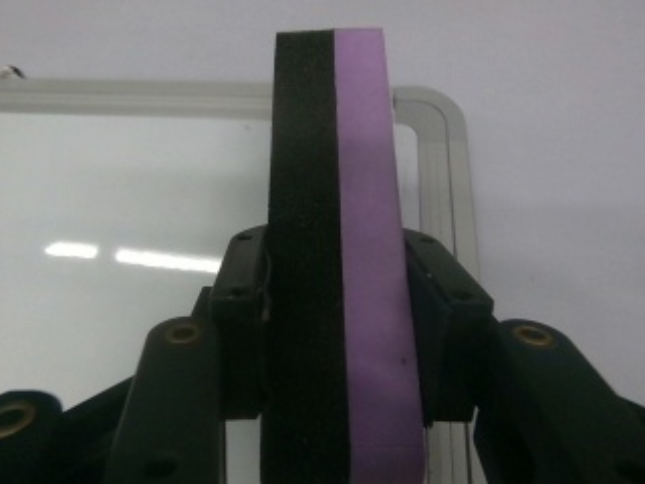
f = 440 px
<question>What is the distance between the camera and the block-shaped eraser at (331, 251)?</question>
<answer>3.3 in</answer>
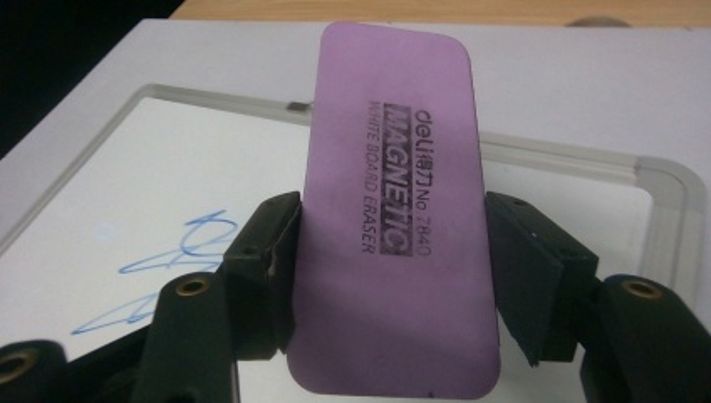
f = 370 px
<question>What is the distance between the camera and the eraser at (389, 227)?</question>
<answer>3.6 in</answer>
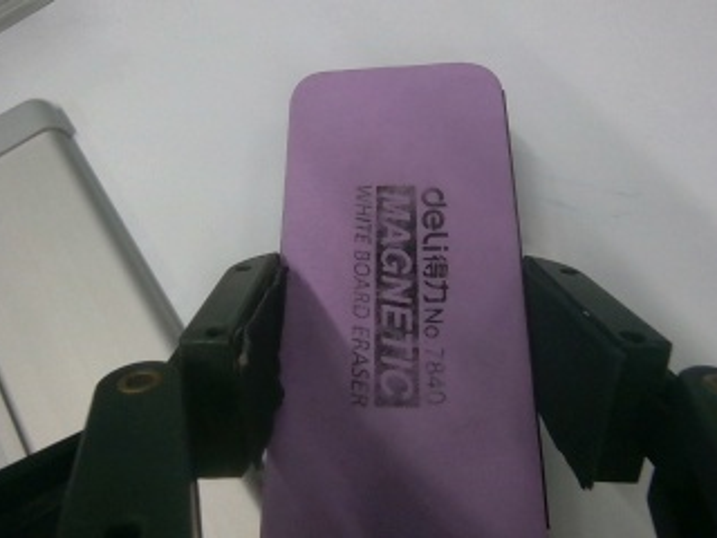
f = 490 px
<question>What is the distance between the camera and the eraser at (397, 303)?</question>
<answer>3.4 in</answer>
